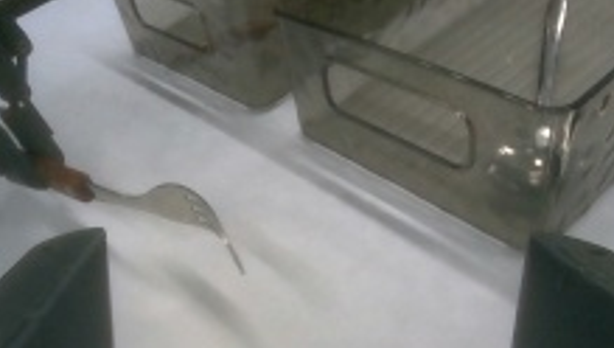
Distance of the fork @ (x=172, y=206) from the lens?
303 millimeters
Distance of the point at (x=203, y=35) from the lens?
366 millimeters
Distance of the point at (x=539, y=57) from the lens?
368 millimeters
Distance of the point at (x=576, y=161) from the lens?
237 millimeters
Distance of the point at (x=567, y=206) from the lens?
256 millimeters
